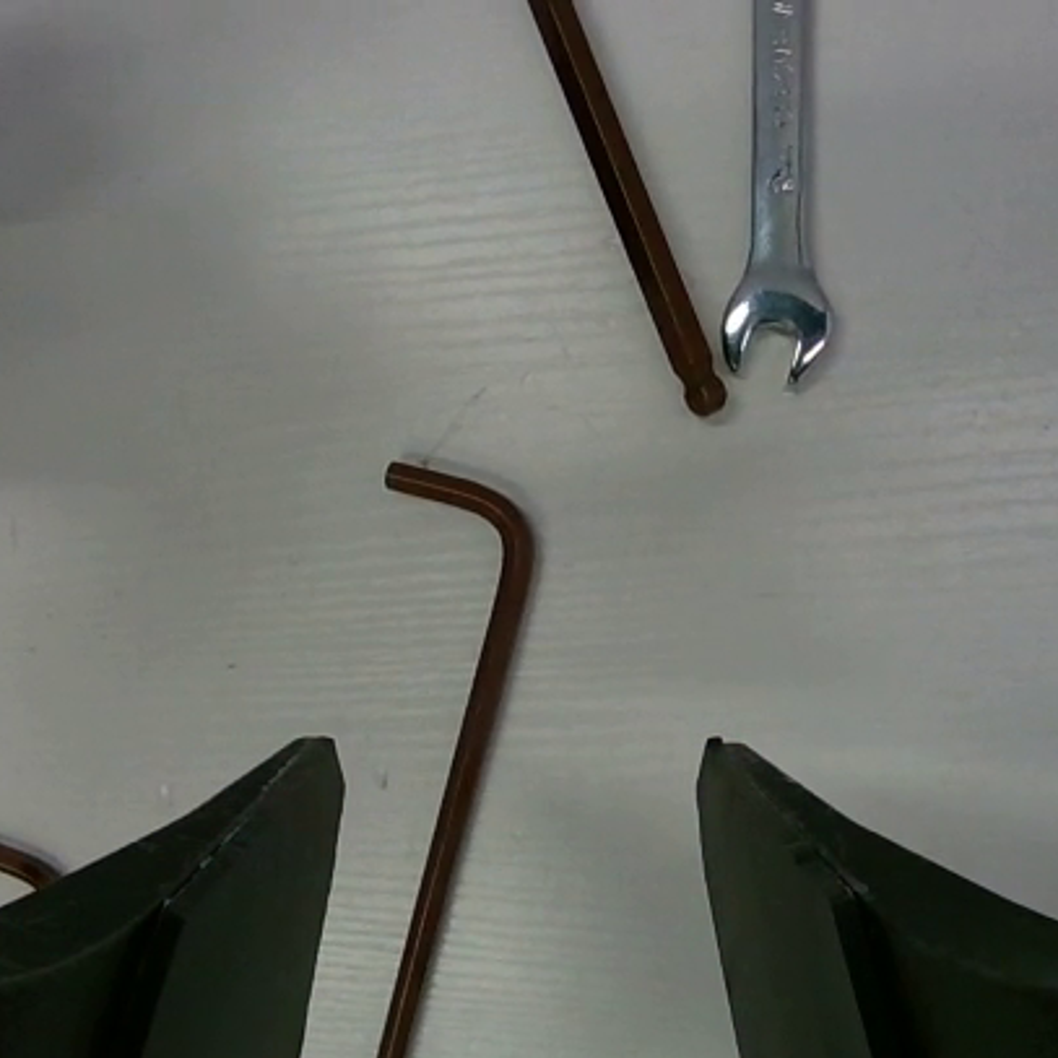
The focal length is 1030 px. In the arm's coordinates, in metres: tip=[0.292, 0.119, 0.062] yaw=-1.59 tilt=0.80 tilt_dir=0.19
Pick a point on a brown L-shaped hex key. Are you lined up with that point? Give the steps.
Brown L-shaped hex key: pixel (474, 755)
Going straight down, the gripper lands at: (583, 700)
Error right in the picture ≈ -0.022 m
Error up in the picture ≈ -0.011 m
Picture right, in the arm's axes = (cos(yaw), sin(yaw)) = (cos(-1.59), sin(-1.59)) = (-0.019, -1.000)
Picture up, in the arm's axes = (-sin(yaw), cos(yaw)) = (1.000, -0.019)
Move = error right * picture right + error up * picture up = -0.022 * (-0.019, -1.000) + (-0.011) * (1.000, -0.019) = (-0.011, 0.022) m
Target = tip + move = (0.292, 0.119) + (-0.011, 0.022) = (0.281, 0.141) m
Length of the move = sqrt((-0.011)^2 + 0.022^2) = 0.025 m
Lined up (within 0.02 m)? 0.025 >= 0.02, so no
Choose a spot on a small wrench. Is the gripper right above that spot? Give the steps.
Small wrench: pixel (778, 209)
Going straight down, the gripper lands at: (583, 700)
Error right in the picture ≈ 0.038 m
Error up in the picture ≈ 0.094 m
Picture right, in the arm's axes = (cos(yaw), sin(yaw)) = (cos(-1.59), sin(-1.59)) = (-0.019, -1.000)
Picture up, in the arm's axes = (-sin(yaw), cos(yaw)) = (1.000, -0.019)
Move = error right * picture right + error up * picture up = 0.038 * (-0.019, -1.000) + 0.094 * (1.000, -0.019) = (0.093, -0.040) m
Target = tip + move = (0.292, 0.119) + (0.093, -0.040) = (0.385, 0.079) m
Length of the move = sqrt(0.093^2 + (-0.040)^2) = 0.101 m
Lined up (within 0.02 m)? 0.101 >= 0.02, so no
